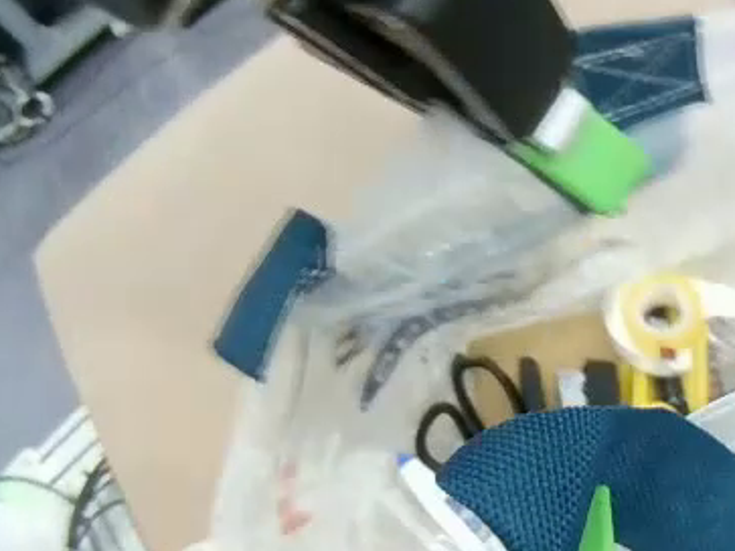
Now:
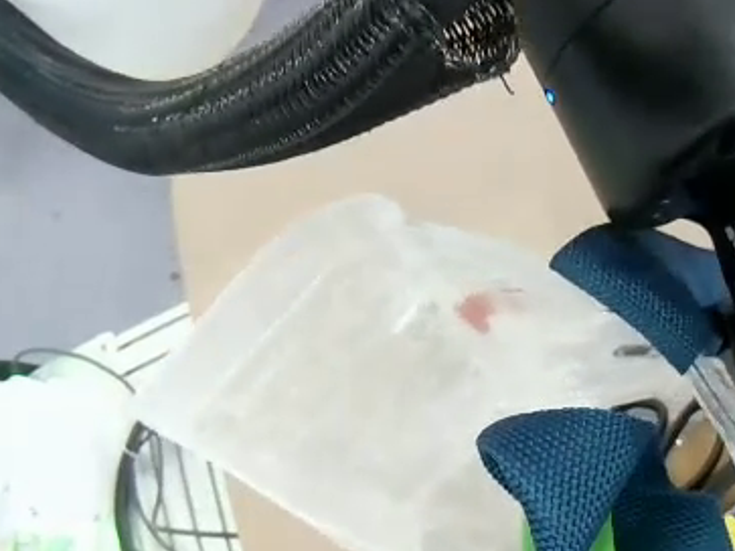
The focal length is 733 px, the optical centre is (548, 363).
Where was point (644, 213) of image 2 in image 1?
moved
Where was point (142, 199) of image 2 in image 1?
[46, 332]
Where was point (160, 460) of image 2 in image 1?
out of view
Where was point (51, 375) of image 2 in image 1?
out of view
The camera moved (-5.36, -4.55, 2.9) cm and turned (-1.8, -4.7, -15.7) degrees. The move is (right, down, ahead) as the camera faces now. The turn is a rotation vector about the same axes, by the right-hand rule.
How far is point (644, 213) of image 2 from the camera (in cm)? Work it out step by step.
Same point in image 1: it moved, so can't triangulate
Depth by eye ≈ 14.7 cm
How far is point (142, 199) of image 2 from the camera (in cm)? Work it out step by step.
Same point in image 1: (46, 332)
Lens distortion: too large to triangulate
Depth by eye ≈ 177.9 cm
